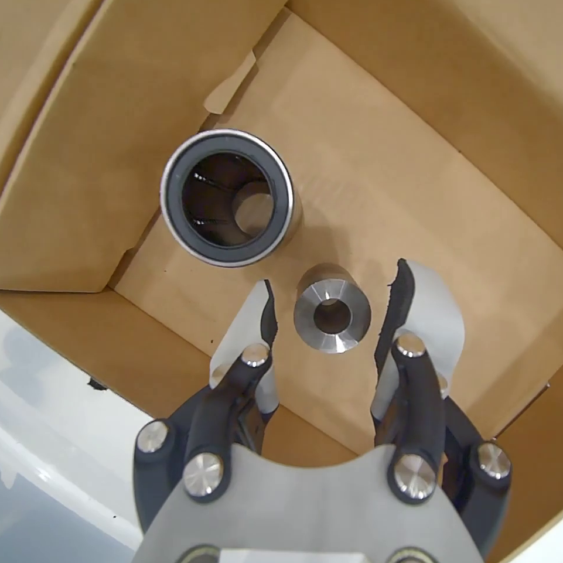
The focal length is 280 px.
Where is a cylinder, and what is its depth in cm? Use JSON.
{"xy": [230, 204], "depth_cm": 16.3}
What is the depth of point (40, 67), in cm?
9.4
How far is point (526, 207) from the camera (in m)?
0.16
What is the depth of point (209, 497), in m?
0.05
